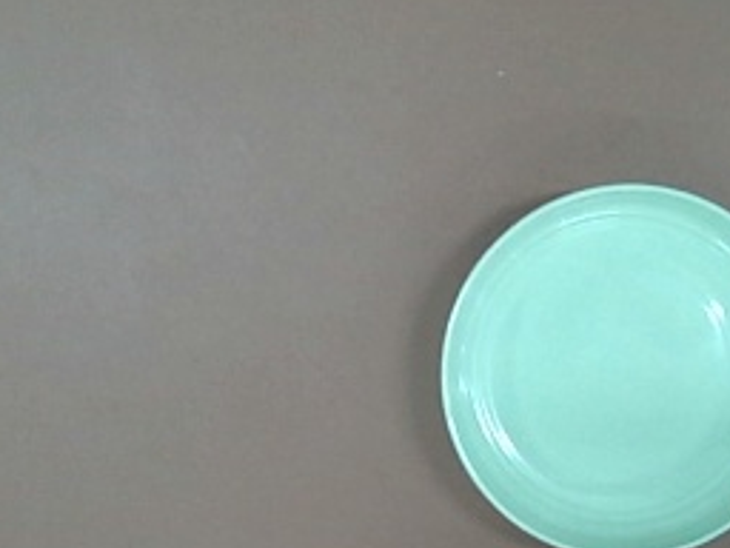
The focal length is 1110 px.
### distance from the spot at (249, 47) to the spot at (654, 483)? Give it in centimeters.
32.3 cm.

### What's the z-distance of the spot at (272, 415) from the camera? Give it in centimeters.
60.7 cm.

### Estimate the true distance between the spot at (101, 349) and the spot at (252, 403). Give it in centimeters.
8.6 cm.

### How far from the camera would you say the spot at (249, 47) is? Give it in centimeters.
61.2 cm.

